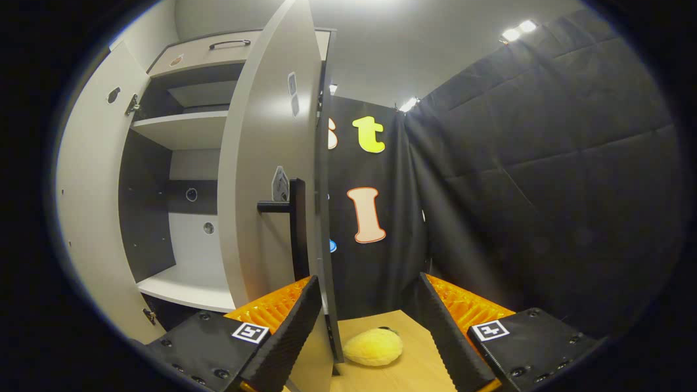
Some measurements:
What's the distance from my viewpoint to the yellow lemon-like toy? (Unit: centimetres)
44.8
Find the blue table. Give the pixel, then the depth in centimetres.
No blue table visible.
